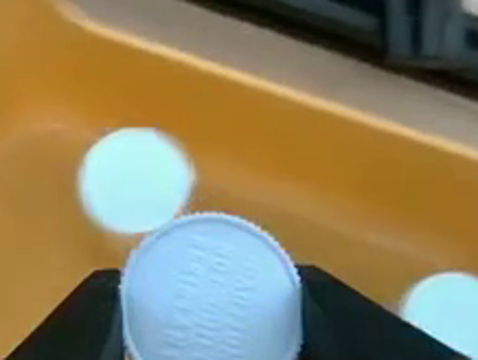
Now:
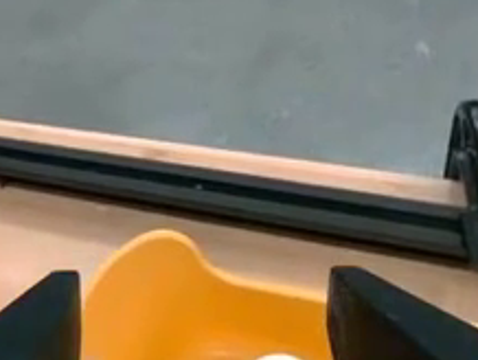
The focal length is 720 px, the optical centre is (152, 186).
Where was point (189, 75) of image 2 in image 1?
out of view
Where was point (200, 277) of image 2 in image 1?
[44, 16]
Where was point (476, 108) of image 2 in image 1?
out of view
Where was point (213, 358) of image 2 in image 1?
[46, 134]
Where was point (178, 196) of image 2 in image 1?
out of view
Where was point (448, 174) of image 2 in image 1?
out of view
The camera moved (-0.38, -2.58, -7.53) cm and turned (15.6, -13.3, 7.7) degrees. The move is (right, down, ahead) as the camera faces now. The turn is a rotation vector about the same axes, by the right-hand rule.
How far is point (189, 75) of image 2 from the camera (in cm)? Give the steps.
In image 1: out of view, so can't triangulate
Depth by eye ≈ 149.3 cm
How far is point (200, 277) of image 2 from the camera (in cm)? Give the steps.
In image 1: (44, 16)
Lens distortion: small
With the camera's turn undone = (44, 16) rotated by (-15.6, 13.3, -7.7) degrees = (205, 220)
Shift in y = 220 - 277 = -57 px
Pixels from centre = 220 - 186 = 34 px
Depth = (focal length * move down - pixels from centre * move ahead) / shift = (720 * (-2.58) - 34 * (-7.53)) / (-57) = (-1857.6 - (-256.02)) / (-57) = -1601.58 / (-57) = 28.1 cm
